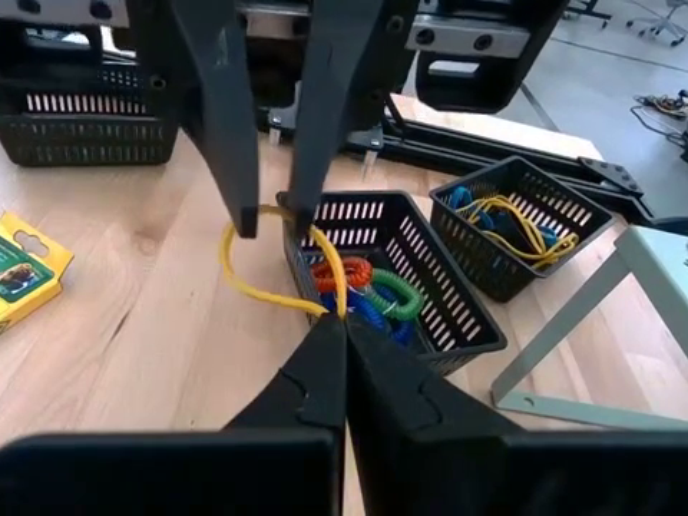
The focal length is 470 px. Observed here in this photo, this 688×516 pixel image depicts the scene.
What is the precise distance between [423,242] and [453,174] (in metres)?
0.210

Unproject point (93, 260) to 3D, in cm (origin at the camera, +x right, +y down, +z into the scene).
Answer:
(-17.9, 0.1, 31.8)

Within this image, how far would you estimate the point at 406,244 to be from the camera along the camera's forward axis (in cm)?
37.6

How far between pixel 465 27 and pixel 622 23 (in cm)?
673.0

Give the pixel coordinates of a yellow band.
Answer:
(255,287)

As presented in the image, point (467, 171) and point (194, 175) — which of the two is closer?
point (194, 175)

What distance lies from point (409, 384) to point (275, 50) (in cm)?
12.8

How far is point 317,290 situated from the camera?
1.056 ft

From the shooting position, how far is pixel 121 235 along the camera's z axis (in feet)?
1.121

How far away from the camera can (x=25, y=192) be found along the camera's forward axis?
34.7 cm

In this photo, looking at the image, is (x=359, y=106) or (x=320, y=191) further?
(x=359, y=106)

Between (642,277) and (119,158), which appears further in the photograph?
(119,158)

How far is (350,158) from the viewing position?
511 millimetres

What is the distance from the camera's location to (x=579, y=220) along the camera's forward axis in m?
0.462

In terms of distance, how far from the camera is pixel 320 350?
84 mm

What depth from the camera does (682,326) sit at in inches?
7.55

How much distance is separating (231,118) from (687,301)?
189mm

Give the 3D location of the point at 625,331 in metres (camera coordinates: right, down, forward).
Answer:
(0.237, 0.062, 0.416)
